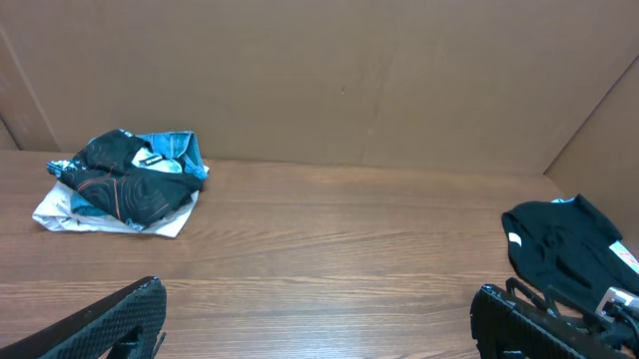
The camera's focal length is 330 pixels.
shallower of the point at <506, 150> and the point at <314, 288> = point at <314, 288>
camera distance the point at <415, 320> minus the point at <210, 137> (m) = -0.221
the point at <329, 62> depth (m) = 0.751
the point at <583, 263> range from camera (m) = 0.793
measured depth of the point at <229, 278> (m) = 0.634
